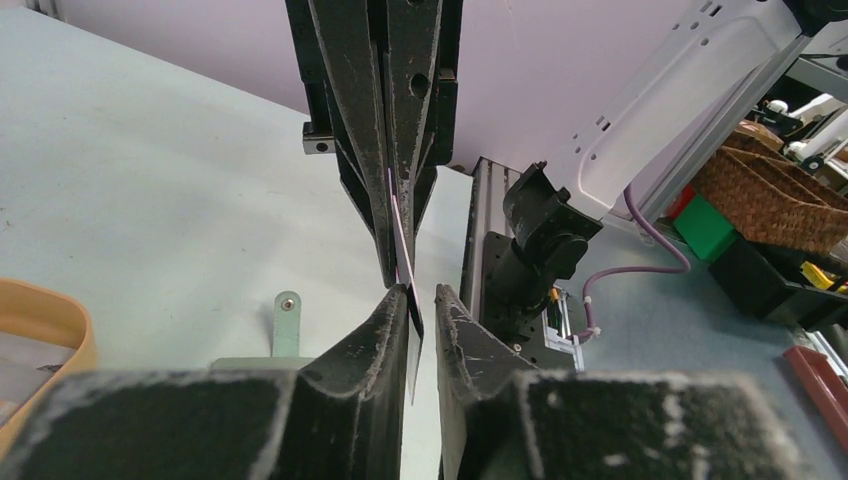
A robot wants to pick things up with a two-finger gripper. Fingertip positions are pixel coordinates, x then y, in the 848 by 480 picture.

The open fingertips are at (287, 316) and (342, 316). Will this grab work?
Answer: No

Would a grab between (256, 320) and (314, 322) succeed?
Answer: Yes

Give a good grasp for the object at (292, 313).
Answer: [[259, 326], [311, 323]]

